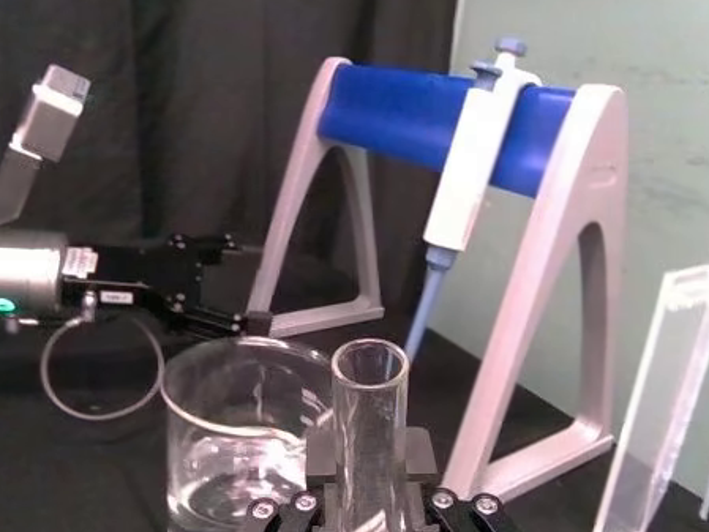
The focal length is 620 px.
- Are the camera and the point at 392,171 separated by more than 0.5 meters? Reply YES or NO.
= YES.
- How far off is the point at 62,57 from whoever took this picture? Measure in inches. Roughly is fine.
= 30
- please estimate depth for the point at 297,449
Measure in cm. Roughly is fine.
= 28
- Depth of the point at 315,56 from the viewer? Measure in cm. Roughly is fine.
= 94
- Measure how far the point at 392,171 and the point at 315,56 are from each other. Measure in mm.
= 236
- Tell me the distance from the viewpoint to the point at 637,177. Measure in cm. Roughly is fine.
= 79
